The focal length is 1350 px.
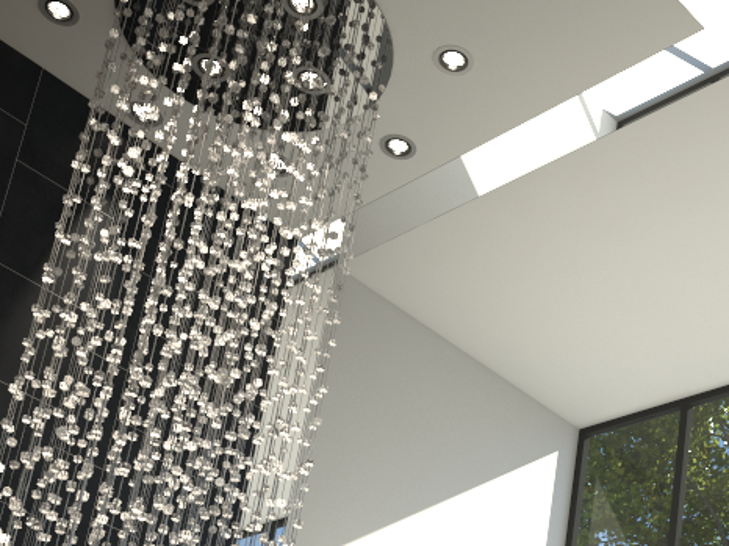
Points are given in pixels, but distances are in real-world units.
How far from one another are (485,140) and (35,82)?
7.38ft

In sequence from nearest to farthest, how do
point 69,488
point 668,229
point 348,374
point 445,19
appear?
1. point 69,488
2. point 445,19
3. point 668,229
4. point 348,374

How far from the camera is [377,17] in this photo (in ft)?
21.7

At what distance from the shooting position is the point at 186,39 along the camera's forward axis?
6.42 meters

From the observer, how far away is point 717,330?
8186 mm

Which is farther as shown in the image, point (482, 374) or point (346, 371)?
point (482, 374)

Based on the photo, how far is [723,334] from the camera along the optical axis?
8198 mm

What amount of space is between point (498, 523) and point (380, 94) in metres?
2.97

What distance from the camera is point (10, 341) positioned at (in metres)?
6.67

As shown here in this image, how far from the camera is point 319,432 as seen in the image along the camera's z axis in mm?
7819

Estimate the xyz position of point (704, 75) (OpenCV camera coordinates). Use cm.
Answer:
(156, -87, 653)

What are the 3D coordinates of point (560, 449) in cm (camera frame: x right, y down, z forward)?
(135, 118, 928)

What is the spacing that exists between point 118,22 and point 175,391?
1760 millimetres

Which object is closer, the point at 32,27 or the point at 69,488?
the point at 69,488

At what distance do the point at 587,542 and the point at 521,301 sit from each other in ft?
5.86

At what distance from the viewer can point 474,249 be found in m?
7.95

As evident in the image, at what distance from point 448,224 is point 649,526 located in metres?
2.42

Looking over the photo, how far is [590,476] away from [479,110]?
320 cm

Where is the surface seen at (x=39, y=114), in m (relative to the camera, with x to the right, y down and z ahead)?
(-1.59, -0.73, 7.24)

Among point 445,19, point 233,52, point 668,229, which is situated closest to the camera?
point 445,19

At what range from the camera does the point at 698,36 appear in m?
6.35

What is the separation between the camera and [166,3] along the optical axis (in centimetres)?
681

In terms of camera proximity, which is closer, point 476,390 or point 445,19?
point 445,19
